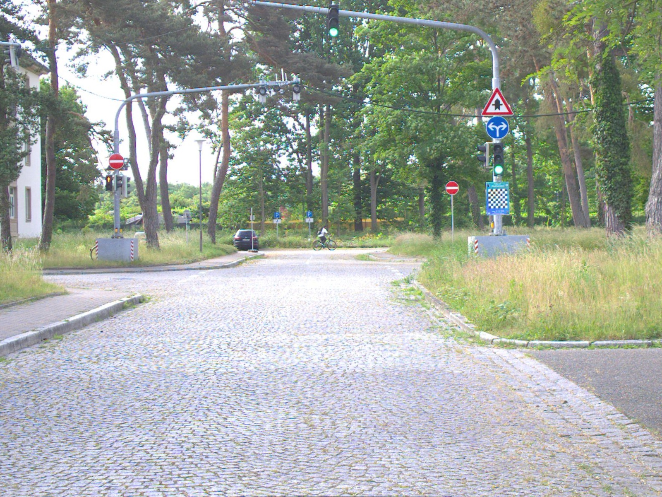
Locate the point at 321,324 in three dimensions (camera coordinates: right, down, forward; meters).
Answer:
(-0.14, 1.12, 21.03)

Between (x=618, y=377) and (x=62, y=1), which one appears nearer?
(x=618, y=377)

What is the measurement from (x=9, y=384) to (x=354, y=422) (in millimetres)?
4516

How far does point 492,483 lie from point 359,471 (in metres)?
0.83

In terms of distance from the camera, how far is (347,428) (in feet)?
34.1

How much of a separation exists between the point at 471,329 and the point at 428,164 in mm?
47321

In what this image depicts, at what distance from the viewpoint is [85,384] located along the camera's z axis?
1368cm

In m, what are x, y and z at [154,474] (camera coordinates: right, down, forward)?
(-1.07, 1.37, 8.65)

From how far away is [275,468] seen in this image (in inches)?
344

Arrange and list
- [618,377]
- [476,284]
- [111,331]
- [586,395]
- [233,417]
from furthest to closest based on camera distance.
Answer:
[476,284] → [111,331] → [618,377] → [586,395] → [233,417]

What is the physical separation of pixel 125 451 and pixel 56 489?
117 cm

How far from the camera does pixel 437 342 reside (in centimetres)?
1831

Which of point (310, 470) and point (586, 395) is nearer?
point (310, 470)

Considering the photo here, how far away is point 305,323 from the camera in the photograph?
21.5 meters

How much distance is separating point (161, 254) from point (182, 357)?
136 feet

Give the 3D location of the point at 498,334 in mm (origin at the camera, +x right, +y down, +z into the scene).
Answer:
(2293, 1169, 19357)

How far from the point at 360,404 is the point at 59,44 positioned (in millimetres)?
43313

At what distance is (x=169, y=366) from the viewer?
49.4ft

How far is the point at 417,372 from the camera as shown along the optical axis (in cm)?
1419

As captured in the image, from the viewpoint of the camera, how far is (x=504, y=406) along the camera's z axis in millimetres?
11946

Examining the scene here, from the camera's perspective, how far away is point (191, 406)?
38.3ft

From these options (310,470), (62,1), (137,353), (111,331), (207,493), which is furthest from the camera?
(62,1)

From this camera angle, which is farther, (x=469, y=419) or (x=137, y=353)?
(x=137, y=353)
